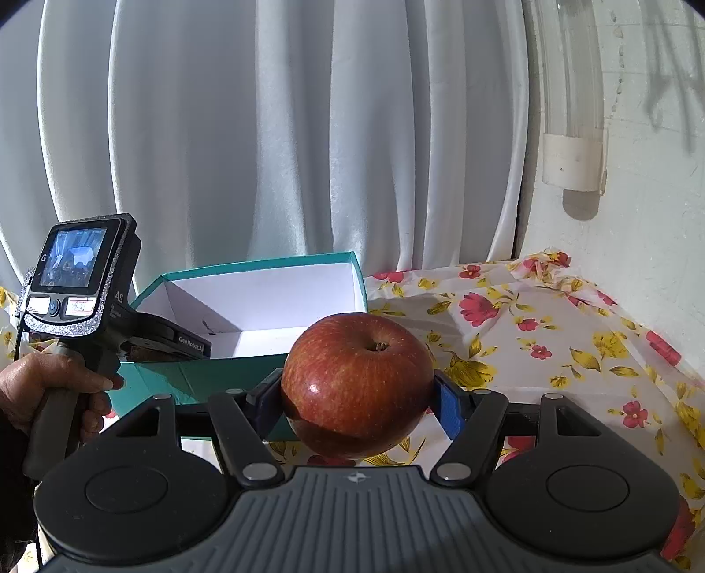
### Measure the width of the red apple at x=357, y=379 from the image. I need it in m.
0.054 metres.

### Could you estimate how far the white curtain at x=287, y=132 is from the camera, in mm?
430 millimetres.

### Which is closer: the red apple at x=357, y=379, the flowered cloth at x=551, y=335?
The red apple.

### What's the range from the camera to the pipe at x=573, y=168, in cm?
36.8 centimetres.

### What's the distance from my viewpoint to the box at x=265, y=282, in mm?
432 millimetres.

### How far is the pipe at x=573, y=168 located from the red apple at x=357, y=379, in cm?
45.9 centimetres.

